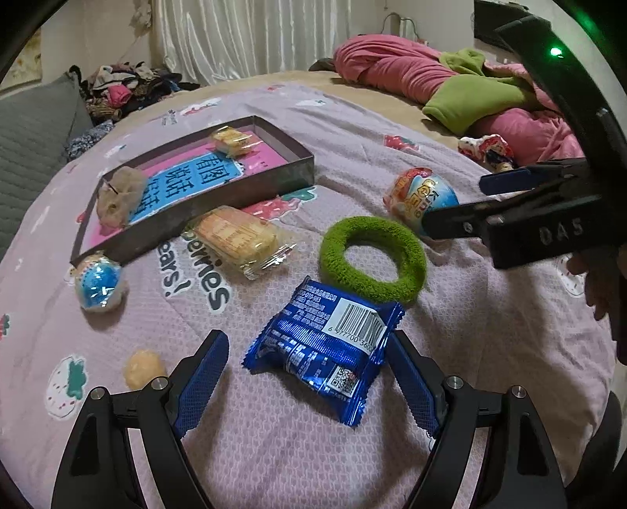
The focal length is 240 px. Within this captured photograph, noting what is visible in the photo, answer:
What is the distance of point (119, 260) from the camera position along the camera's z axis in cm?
20.1

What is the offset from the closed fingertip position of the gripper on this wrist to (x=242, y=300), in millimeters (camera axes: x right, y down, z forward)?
(-46, -13, 32)

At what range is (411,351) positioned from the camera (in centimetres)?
9.5

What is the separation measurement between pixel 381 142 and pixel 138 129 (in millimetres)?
737

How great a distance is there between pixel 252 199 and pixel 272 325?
16.2 cm

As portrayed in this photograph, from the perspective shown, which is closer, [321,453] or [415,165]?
[321,453]

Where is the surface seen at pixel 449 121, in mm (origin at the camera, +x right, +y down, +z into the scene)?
(300, -317, 385)

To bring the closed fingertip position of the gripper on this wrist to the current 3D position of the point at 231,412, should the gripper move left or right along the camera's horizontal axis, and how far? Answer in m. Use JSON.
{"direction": "left", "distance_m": 0.043}

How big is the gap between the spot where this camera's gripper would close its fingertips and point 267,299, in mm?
43

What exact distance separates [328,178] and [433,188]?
12.9cm

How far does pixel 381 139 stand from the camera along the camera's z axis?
332 mm

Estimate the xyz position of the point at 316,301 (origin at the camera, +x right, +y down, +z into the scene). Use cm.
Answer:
(0.3, 1.8, 13.3)

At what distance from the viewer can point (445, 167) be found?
0.269 meters

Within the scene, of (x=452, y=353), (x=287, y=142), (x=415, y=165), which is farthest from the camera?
(x=287, y=142)

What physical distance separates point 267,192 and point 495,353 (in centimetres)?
25.7

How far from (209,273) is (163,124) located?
0.617m

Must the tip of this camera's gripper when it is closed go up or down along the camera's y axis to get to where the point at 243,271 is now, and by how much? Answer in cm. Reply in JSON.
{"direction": "up", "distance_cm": 3.3}

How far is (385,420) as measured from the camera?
0.104 meters

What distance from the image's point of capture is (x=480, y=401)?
0.195 ft

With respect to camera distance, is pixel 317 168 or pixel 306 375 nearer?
pixel 306 375

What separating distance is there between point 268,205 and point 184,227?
0.092 metres

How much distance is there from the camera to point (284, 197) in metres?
0.254

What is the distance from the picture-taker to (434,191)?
0.530ft

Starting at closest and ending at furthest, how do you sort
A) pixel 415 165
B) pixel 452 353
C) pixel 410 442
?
1. pixel 410 442
2. pixel 452 353
3. pixel 415 165

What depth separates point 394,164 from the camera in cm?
27.9

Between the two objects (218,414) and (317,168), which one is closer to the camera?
(218,414)

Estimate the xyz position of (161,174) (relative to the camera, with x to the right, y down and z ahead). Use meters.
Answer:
(-0.235, -0.150, 0.311)
